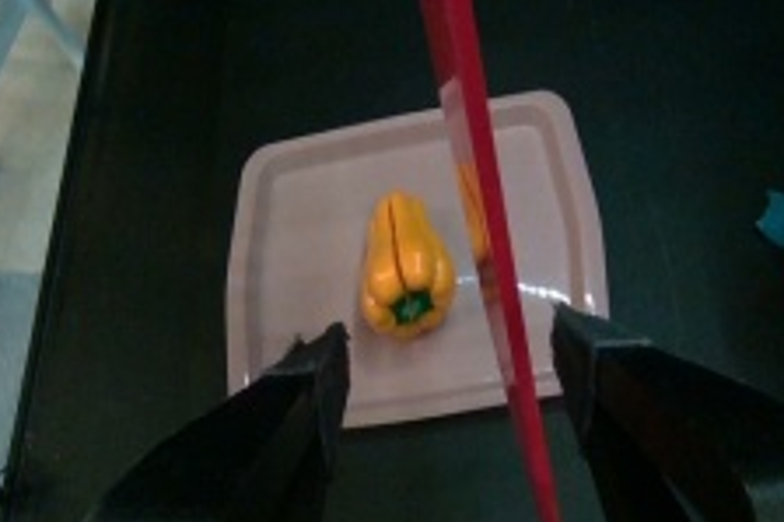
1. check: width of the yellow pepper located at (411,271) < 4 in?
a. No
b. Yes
b
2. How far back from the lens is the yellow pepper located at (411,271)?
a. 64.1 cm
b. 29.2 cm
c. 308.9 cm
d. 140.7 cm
b
